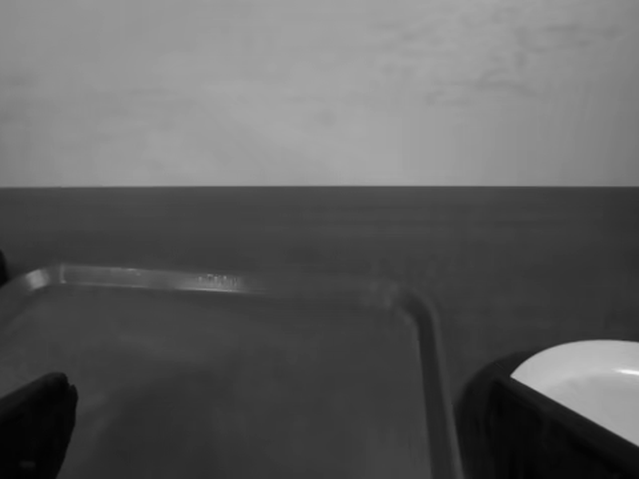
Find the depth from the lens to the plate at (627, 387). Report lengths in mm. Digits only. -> 275
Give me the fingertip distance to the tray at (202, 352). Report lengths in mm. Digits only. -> 269
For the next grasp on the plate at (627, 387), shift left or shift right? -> right
